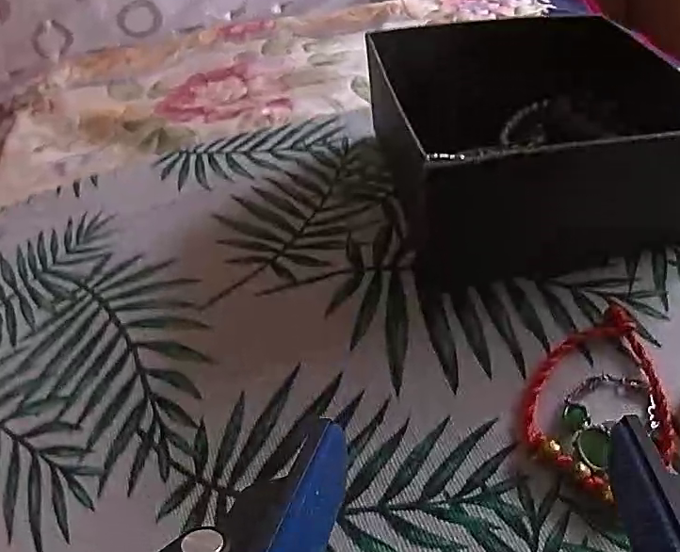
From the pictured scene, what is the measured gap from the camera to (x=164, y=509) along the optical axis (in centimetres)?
16.5

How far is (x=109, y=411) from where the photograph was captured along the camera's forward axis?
0.195 m

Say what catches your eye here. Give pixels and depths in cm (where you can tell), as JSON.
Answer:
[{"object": "red cord bracelet", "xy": [575, 397]}, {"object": "floral quilt", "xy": [199, 77], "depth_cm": 112.1}, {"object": "black open-topped box", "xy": [557, 143]}]

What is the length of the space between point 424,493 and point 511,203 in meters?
0.096

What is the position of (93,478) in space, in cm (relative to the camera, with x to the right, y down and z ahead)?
(-8.6, 6.6, 17.5)

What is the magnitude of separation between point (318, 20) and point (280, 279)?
1192 mm

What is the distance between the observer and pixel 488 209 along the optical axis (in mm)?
184

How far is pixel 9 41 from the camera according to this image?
1705 mm

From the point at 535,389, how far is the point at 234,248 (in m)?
0.140

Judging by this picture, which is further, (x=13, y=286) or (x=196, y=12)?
(x=196, y=12)

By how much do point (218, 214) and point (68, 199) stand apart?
0.107 meters

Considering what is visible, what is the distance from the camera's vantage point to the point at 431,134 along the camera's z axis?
0.284 meters

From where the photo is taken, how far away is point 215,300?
0.227 metres

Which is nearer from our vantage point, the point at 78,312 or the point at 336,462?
the point at 336,462

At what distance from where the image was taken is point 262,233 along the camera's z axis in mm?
254

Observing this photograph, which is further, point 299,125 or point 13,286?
point 299,125

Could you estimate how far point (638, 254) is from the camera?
21.1cm

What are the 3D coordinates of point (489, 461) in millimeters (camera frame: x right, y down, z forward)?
(42, 54, 160)
